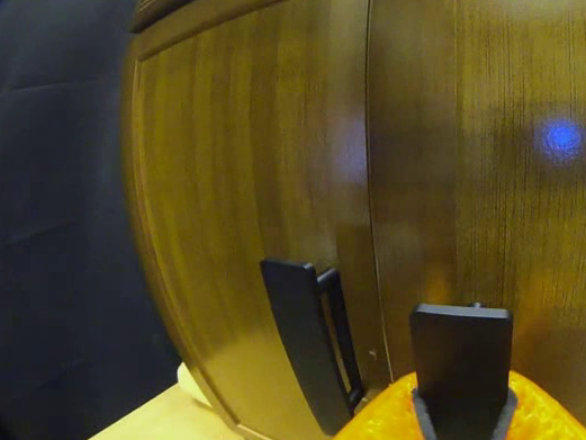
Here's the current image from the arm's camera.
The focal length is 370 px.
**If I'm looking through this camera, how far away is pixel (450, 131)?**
The depth is 10.7 cm.

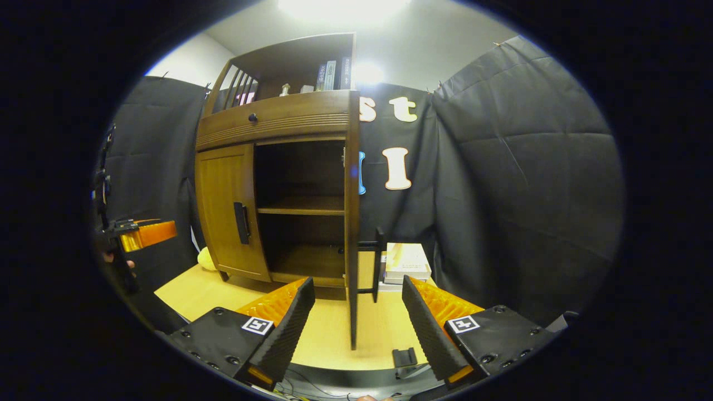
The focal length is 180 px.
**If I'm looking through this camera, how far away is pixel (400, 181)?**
The depth is 91.6 cm.

